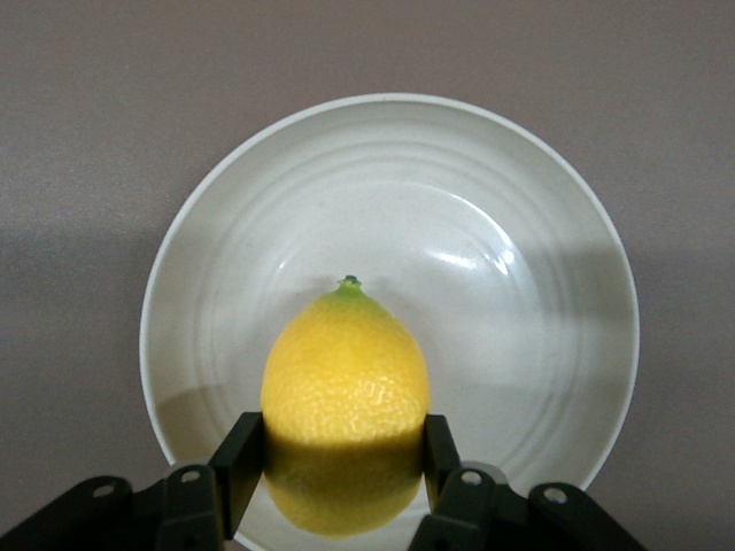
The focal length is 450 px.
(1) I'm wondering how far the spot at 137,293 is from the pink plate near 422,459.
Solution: Not in this picture
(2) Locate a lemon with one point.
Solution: 346,396
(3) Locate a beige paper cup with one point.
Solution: Beige paper cup not found
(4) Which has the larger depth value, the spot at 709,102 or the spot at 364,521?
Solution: The spot at 709,102
